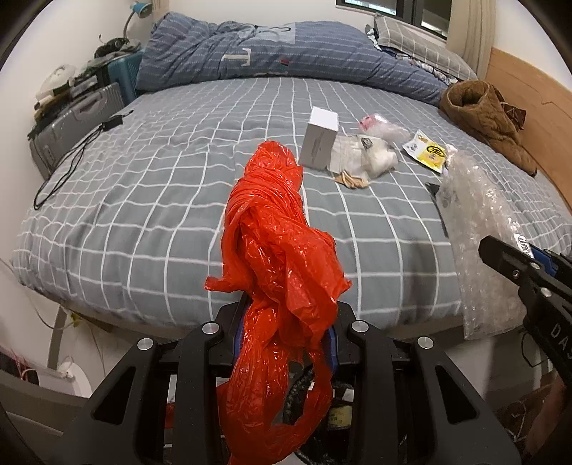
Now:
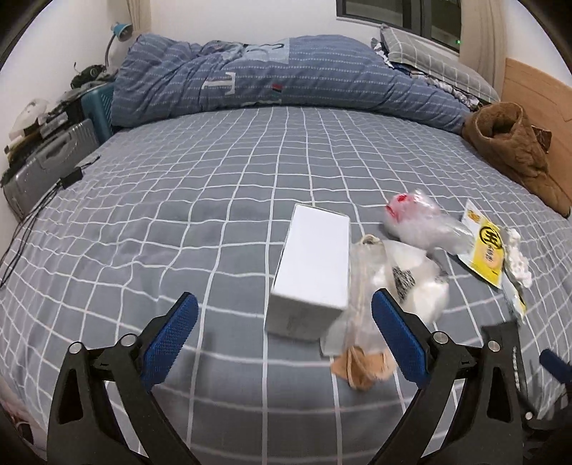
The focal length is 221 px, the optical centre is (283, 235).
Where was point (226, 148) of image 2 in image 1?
[252, 100]
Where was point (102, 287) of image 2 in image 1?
[186, 157]
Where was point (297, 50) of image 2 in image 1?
[302, 34]
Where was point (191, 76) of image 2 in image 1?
[212, 49]
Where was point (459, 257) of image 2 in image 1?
[409, 154]
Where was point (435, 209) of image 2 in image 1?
[387, 122]
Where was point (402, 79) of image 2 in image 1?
[387, 59]
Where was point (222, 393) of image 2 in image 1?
hidden
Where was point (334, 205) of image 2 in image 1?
hidden
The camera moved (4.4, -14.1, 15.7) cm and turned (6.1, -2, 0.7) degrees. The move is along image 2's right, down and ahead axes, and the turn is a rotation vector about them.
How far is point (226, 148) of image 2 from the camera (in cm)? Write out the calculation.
Match in image 1: (252, 100)
Lens distortion: too large to triangulate
Depth ≈ 40.7 cm
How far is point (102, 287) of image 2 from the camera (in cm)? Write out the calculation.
Match in image 1: (186, 157)
Lens distortion: too large to triangulate
Depth ≈ 16.5 cm
